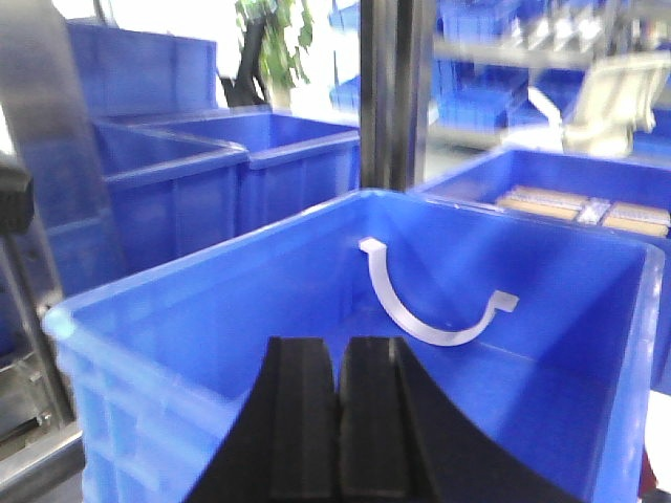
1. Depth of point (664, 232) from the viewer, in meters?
I'd say 0.779 m.
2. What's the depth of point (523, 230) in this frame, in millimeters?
Roughly 552 mm.
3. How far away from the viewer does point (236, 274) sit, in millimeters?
About 453 mm.
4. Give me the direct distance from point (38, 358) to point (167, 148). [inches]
Approximately 16.5 in.
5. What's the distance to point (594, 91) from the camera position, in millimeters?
Looks like 2043 mm.
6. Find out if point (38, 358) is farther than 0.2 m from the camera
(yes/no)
Yes
